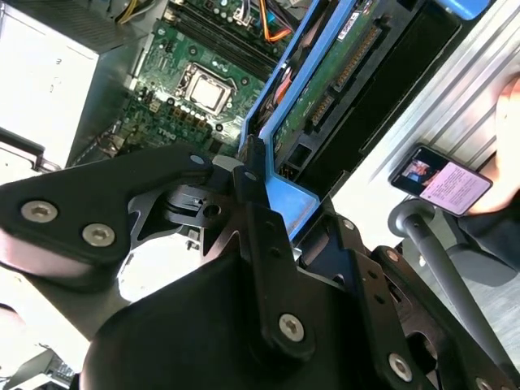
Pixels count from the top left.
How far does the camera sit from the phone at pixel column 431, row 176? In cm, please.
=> approximately 51.0 cm
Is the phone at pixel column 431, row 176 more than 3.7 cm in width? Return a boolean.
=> true
